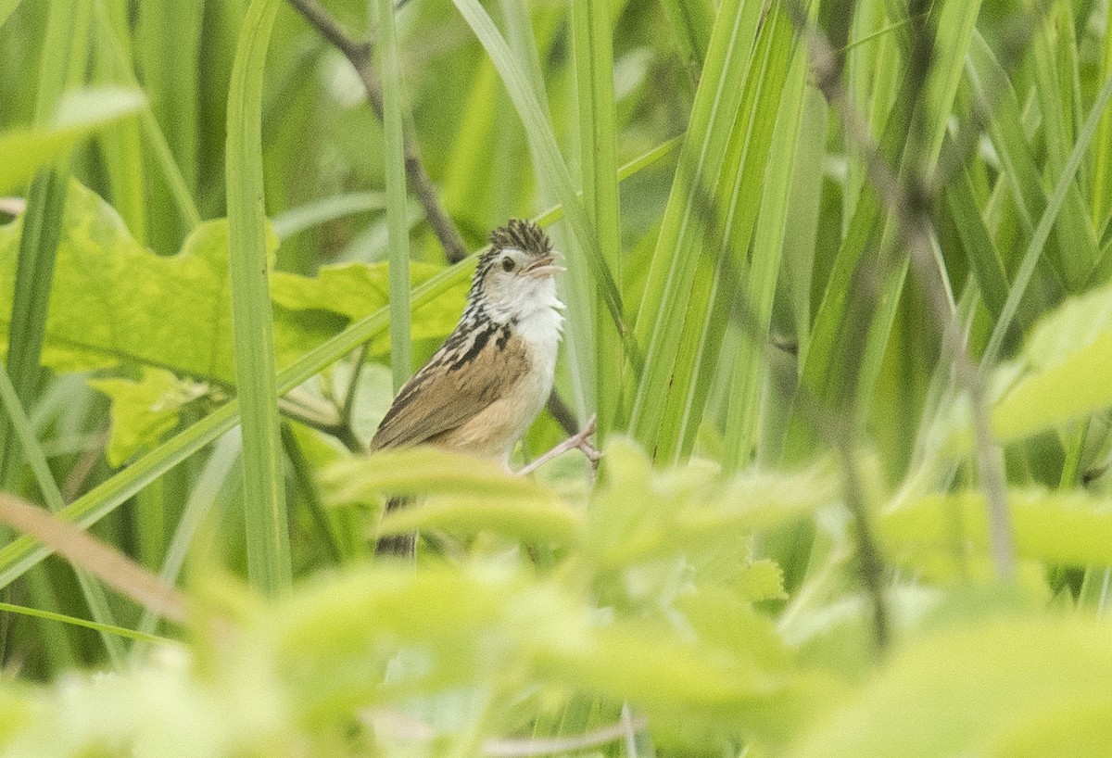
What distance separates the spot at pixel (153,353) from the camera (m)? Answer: 0.480 m from the camera.
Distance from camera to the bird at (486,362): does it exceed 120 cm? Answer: No
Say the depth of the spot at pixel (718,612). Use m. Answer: It's roughly 0.227 m from the lens.
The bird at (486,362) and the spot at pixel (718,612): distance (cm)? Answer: Estimated: 35.2 cm.
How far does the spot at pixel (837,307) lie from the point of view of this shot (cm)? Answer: The depth is 35.2 cm.
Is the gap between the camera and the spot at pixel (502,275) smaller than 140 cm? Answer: Yes
